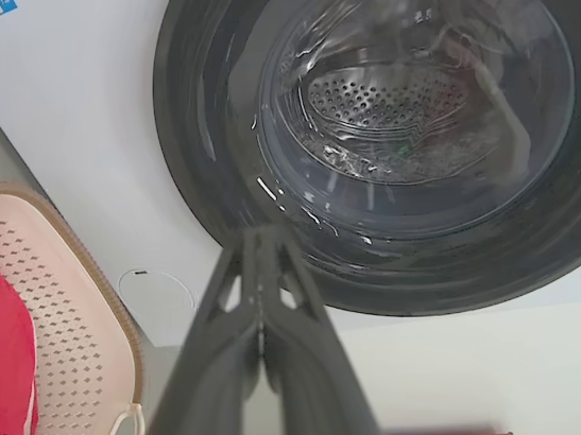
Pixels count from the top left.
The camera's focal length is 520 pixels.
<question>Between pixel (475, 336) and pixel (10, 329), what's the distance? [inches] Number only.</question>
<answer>43.5</answer>
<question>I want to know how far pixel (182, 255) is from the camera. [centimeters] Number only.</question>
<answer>65.5</answer>
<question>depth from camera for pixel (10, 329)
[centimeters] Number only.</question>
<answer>48.3</answer>
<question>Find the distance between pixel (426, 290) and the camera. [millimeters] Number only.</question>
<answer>591</answer>
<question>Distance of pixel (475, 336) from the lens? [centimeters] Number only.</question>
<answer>131.0</answer>
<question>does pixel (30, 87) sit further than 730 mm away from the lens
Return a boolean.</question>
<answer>false</answer>
